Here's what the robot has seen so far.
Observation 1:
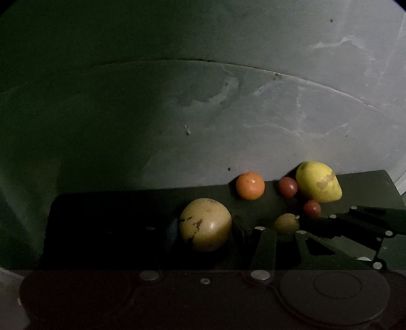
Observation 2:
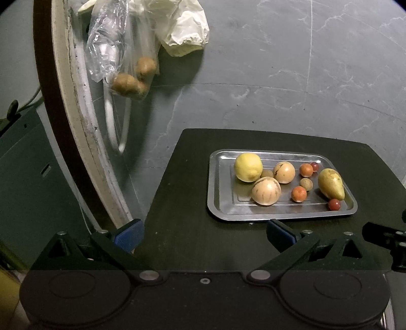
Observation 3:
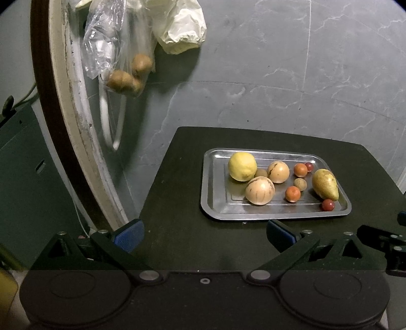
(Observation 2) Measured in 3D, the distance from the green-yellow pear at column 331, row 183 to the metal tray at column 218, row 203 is 211 mm.
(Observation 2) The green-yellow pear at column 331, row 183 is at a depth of 284 mm.
